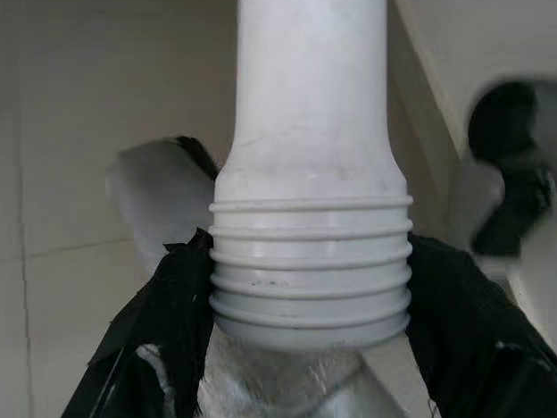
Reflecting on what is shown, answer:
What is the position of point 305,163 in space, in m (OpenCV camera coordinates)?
(0.006, -0.009, 0.076)

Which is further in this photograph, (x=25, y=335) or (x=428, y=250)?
(x=25, y=335)

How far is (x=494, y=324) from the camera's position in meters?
0.06

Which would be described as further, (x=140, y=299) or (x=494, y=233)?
(x=494, y=233)

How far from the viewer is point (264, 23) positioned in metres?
0.08

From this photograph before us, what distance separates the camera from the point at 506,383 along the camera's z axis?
0.201 ft

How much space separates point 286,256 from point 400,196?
1.16 inches

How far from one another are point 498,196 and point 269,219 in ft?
1.32

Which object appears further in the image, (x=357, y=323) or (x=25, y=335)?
(x=25, y=335)

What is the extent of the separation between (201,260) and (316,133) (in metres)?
0.04

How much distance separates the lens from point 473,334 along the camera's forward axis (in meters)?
0.07

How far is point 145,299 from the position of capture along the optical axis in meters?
0.07

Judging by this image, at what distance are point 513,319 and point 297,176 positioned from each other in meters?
0.05

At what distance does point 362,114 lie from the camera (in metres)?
0.08

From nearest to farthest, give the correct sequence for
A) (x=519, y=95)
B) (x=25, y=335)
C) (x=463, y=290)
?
(x=463, y=290) < (x=519, y=95) < (x=25, y=335)

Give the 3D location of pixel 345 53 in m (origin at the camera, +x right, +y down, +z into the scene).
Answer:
(0.015, -0.035, 0.081)

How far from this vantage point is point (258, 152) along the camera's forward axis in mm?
80

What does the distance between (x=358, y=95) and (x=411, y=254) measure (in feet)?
0.13

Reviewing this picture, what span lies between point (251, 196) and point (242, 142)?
1.5 cm

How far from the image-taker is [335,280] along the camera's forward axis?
0.07 metres

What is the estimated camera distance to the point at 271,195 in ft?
0.25

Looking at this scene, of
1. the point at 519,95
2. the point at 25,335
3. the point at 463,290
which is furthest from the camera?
the point at 25,335

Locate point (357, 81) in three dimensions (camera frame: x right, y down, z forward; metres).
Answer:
(0.018, -0.029, 0.081)
